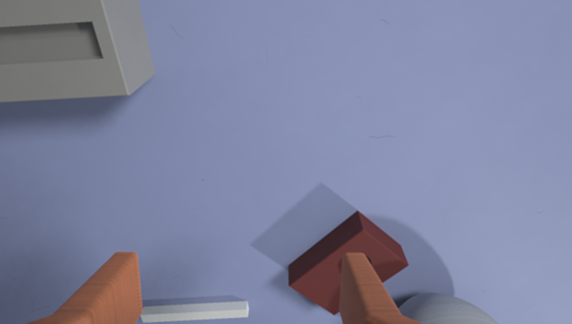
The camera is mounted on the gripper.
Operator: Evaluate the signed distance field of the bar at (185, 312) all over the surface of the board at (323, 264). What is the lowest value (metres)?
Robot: 0.045
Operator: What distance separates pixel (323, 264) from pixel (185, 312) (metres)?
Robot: 0.109
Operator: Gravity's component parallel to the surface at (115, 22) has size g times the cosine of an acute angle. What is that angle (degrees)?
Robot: 0
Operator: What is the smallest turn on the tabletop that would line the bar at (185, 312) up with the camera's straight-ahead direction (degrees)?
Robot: 85
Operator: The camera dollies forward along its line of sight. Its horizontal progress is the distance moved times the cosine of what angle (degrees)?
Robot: 61
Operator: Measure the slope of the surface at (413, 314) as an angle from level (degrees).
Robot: 71
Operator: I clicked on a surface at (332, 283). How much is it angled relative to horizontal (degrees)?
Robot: 0
